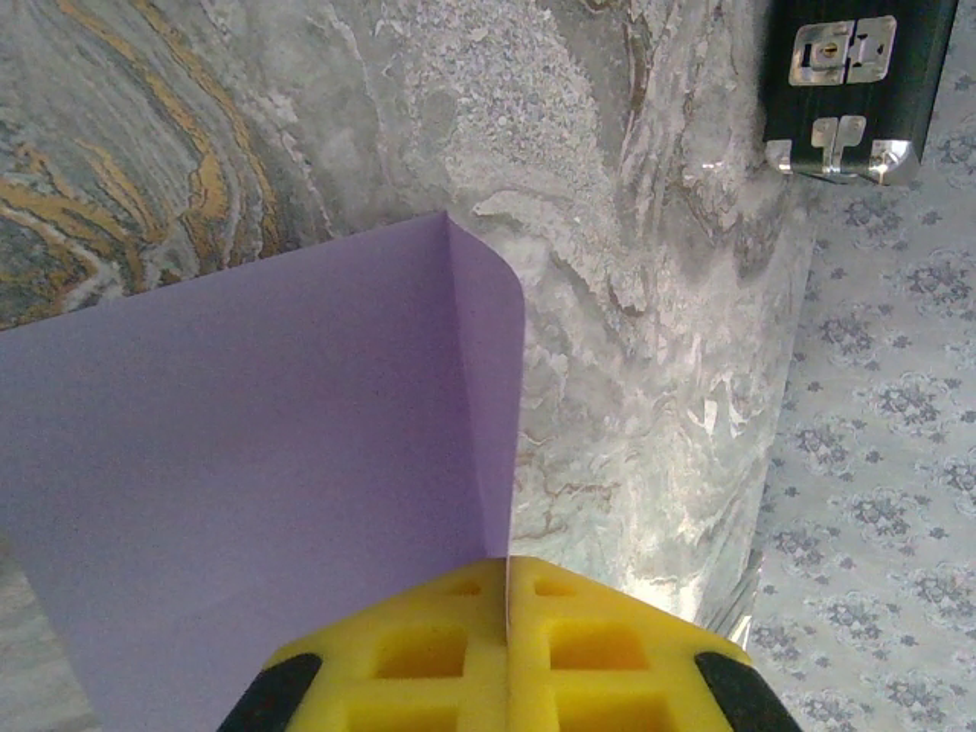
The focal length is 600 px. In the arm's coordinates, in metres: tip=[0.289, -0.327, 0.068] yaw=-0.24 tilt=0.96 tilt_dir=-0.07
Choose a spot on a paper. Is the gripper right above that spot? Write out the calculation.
Paper: at (252, 450)
Spot straight below the gripper: (307, 500)
Gap right in the picture ≈ -0.010 m
Gap up in the picture ≈ 0.015 m
Picture right, in the arm's axes = (cos(yaw), sin(yaw)) = (cos(-0.24), sin(-0.24)) = (0.971, -0.238)
Picture up, in the arm's axes = (-sin(yaw), cos(yaw)) = (0.238, 0.971)
Move = gap right * picture right + gap up * picture up = -0.010 * (0.971, -0.238) + 0.015 * (0.238, 0.971) = (-0.006, 0.017) m
Target = tip + move = (0.289, -0.327) + (-0.006, 0.017) = (0.283, -0.310) m
Distance to move = sqrt((-0.006)^2 + 0.017^2) = 0.018 m
Lined up (within 0.02 m)? 0.018 < 0.02, so yes
